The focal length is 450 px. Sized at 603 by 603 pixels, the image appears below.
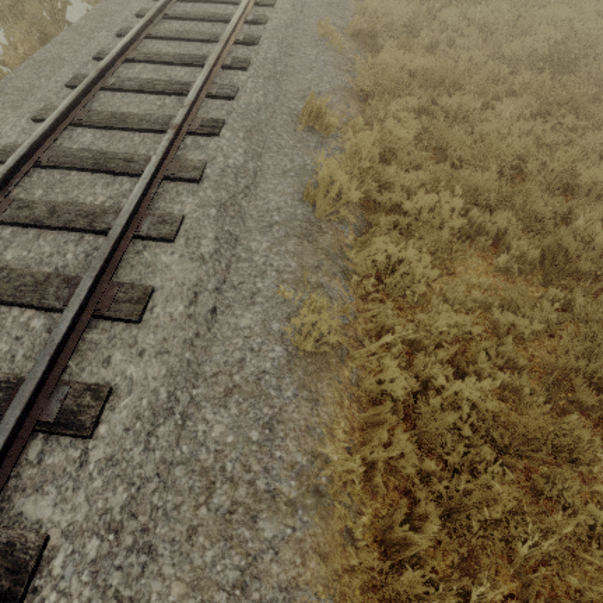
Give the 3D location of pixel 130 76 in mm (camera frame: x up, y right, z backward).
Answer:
(3431, -2615, -6541)

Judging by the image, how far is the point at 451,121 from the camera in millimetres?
7019

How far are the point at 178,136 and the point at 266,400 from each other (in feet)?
11.8

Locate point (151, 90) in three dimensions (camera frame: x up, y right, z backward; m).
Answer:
(3.02, -2.15, -6.16)

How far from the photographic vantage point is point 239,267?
14.2ft

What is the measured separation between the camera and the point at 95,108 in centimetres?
587

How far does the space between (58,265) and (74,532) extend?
2.38m

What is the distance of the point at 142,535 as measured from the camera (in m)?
2.75

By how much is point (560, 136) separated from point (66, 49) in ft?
26.7

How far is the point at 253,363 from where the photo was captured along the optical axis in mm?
3643

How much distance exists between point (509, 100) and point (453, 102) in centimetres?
117

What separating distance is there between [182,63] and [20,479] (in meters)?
6.32

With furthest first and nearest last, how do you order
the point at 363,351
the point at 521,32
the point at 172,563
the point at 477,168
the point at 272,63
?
the point at 521,32
the point at 272,63
the point at 477,168
the point at 363,351
the point at 172,563

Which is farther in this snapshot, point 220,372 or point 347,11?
point 347,11

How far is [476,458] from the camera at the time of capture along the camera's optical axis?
11.8ft

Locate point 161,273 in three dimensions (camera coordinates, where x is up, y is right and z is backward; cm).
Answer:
(26, -129, -400)

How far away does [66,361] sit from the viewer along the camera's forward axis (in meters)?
3.27

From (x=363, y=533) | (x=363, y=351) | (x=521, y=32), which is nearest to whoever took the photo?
(x=363, y=533)

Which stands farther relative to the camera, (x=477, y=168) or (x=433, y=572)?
(x=477, y=168)

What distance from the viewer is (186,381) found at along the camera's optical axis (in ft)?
11.3

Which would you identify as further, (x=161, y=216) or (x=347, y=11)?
(x=347, y=11)

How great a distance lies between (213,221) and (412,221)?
229 centimetres

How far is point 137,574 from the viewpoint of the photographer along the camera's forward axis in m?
2.64
